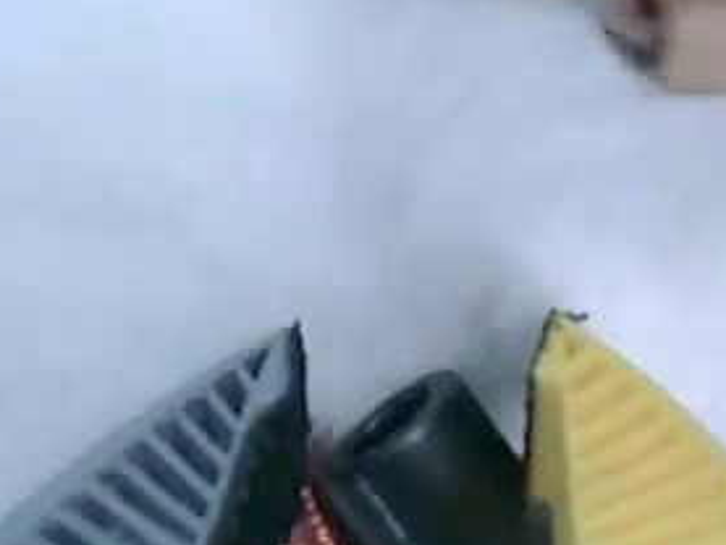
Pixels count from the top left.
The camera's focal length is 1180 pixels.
> how far away is the black sleeve located at (439, 527) from the camera in this shot
A. 673 mm
B. 140 mm
C. 1473 mm
D. 307 mm
B. 140 mm
> Compare the point at (638, 407) with the point at (397, 182): which one is closer to the camera?
A. the point at (638, 407)
B. the point at (397, 182)
A. the point at (638, 407)
> Estimate the distance between the camera and the point at (35, 124).
A. 461 mm
B. 141 mm
C. 255 mm
B. 141 mm
> Is the separation between the point at (19, 297) and the camera under 300 mm?
A. No
B. Yes
B. Yes
> Tell me the distance from the viewpoint to the point at (140, 1).
A. 66 mm
B. 135 mm
C. 278 mm
D. 573 mm
B. 135 mm
> I want to know how far the point at (562, 72) is from the camera.
A. 199 mm
B. 135 mm
B. 135 mm
> How far is the point at (121, 375) from where the picture was taken?
A. 76 mm
B. 152 mm
B. 152 mm
